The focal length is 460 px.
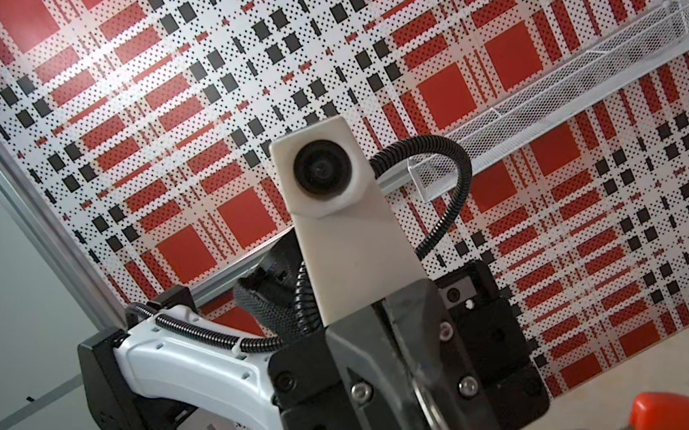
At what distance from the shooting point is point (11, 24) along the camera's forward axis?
0.794 metres

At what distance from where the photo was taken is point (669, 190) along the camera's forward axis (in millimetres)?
649

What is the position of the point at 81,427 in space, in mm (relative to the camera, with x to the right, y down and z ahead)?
(-451, 362, 935)

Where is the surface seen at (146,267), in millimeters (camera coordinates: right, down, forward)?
(-304, 83, 833)

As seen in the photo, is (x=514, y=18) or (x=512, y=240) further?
(x=512, y=240)

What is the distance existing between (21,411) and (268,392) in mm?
810

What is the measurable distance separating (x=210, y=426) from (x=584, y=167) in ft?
1.985

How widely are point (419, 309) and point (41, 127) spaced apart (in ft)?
2.685

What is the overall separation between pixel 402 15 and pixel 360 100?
0.131 meters

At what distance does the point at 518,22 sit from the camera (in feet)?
2.152

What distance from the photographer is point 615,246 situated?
681mm

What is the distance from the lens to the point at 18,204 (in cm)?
81.9

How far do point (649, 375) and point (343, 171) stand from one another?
64.0cm

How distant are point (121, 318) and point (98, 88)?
33.7 centimetres

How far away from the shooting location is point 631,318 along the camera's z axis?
2.281 feet

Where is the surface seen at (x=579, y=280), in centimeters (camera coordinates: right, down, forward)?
(39.8, 10.3, 70.2)

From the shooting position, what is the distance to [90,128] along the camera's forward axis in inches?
31.63

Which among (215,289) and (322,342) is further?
(215,289)

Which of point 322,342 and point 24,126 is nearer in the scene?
point 322,342

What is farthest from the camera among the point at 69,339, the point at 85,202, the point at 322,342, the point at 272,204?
the point at 69,339

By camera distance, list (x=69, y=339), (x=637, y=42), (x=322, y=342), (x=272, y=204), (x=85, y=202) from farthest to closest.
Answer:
(x=69, y=339) → (x=85, y=202) → (x=272, y=204) → (x=637, y=42) → (x=322, y=342)

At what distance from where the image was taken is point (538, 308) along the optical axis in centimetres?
72.4

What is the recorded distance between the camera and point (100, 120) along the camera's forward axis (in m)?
0.798
